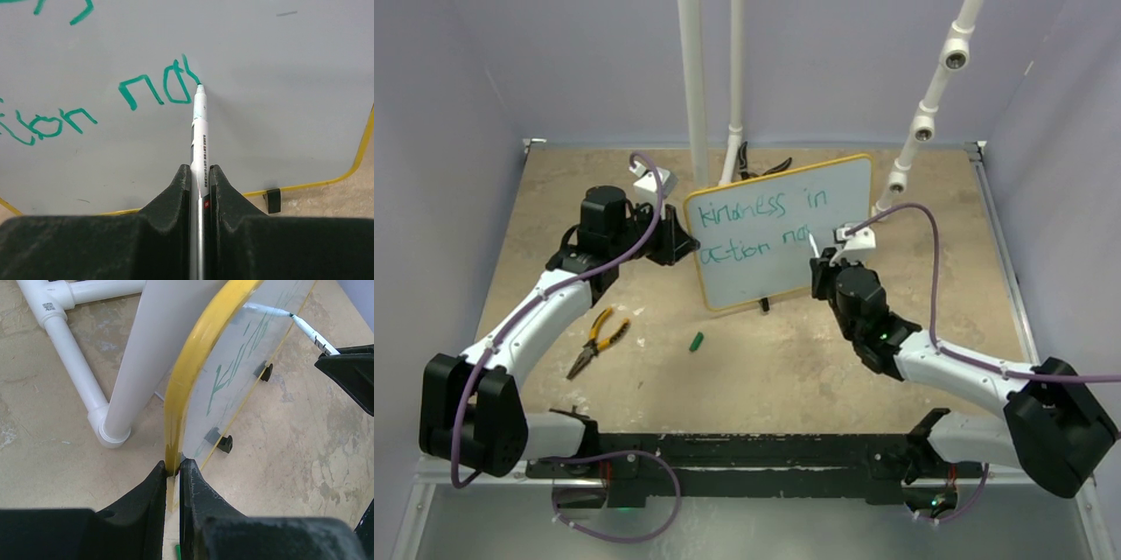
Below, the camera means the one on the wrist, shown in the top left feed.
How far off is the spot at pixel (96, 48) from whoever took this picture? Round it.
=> 15 centimeters
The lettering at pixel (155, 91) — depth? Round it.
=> 17 centimeters
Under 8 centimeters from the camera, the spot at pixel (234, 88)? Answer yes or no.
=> no
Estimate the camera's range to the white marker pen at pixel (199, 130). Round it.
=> 14 centimeters
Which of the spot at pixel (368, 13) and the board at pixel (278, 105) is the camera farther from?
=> the board at pixel (278, 105)
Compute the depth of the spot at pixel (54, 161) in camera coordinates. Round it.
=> 22 centimeters
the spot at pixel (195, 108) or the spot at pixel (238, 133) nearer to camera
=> the spot at pixel (195, 108)
